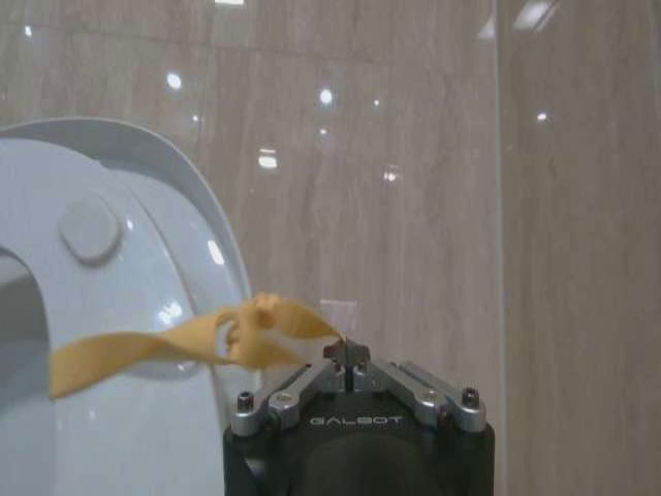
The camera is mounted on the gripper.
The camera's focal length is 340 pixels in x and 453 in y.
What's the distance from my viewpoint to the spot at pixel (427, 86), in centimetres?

That's 71.5 cm.

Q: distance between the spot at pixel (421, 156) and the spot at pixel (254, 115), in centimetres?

It comes to 34.9 cm.

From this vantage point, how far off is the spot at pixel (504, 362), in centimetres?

That's 63.2 cm.

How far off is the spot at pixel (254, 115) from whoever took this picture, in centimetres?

68.2 cm, roughly.

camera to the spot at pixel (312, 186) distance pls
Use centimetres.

Around 66.7 cm.

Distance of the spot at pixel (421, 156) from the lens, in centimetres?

Its depth is about 69.0 cm.

